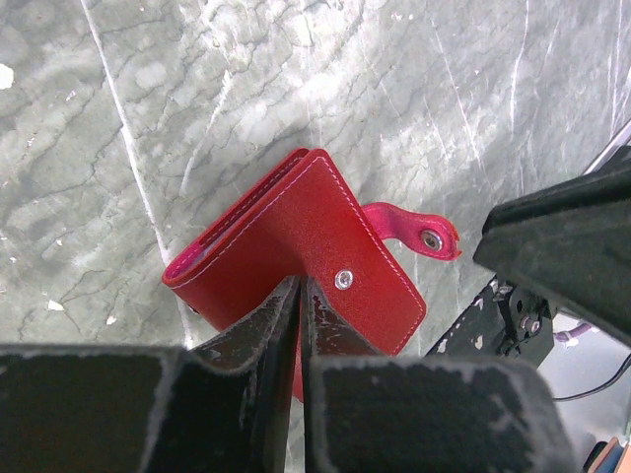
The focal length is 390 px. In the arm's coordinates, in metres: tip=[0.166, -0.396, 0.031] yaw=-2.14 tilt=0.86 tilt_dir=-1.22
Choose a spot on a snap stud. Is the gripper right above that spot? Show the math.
Snap stud: pixel (342, 281)
Spot straight below the gripper: (286, 271)
Gap right in the image ~ 0.015 m
Gap up in the image ~ -0.002 m
Image right, in the arm's axes = (cos(yaw), sin(yaw)) = (cos(-2.14), sin(-2.14)) = (-0.539, -0.842)
Image up, in the arm's axes = (-sin(yaw), cos(yaw)) = (0.842, -0.539)
Move = gap right * image right + gap up * image up = 0.015 * (-0.539, -0.842) + (-0.002) * (0.842, -0.539) = (-0.010, -0.012) m
New position = tip + move = (0.166, -0.396) + (-0.010, -0.012) = (0.156, -0.408) m
Length of the move = sqrt((-0.010)**2 + (-0.012)**2) = 0.016 m
Lined up (within 0.02 m)? 0.016 < 0.02, so yes
